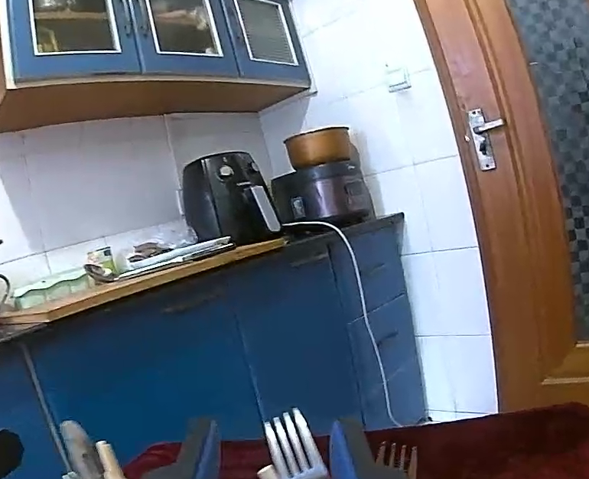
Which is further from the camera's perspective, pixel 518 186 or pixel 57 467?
pixel 518 186

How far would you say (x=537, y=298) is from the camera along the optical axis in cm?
124.8

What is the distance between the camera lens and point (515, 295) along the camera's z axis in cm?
128.5

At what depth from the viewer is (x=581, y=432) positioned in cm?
37.0

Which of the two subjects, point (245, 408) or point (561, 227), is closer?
point (245, 408)

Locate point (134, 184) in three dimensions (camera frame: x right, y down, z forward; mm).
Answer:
(-507, -185, 1437)

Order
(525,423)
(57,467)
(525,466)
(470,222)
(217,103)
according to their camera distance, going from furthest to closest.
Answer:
(217,103) → (470,222) → (57,467) → (525,423) → (525,466)

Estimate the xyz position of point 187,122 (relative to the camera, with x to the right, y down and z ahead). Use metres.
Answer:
(-0.377, -0.431, 1.631)

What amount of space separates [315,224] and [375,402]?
1.907 feet

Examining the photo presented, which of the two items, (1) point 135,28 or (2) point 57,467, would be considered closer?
(2) point 57,467

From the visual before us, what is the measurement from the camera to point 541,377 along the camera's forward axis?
1263 millimetres

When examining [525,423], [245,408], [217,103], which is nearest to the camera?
[525,423]

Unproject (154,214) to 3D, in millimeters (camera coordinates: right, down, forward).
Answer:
(-451, -88, 1474)

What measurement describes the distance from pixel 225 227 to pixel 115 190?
400 millimetres

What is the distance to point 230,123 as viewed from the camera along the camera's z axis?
1782mm

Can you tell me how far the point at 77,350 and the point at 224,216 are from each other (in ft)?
2.060

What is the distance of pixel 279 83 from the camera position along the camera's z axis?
156.9cm

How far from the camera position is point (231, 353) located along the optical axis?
1002 millimetres

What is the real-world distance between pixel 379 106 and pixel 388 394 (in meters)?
0.966

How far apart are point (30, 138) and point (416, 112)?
1.200 meters

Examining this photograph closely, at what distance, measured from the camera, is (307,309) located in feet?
3.967

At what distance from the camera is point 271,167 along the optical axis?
6.258ft

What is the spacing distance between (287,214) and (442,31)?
0.769 m
